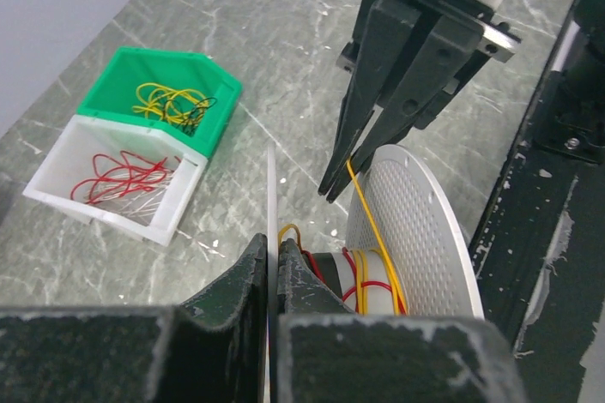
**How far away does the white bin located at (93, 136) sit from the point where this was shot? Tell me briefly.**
It's roughly 49.5 centimeters from the lens.

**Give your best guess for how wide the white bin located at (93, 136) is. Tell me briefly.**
About 12.0 centimeters, judging by the image.

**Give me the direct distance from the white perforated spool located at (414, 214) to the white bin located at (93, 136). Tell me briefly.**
Estimated: 46.9 centimeters.

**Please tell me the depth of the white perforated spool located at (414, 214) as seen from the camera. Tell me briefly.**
About 16.9 centimeters from the camera.

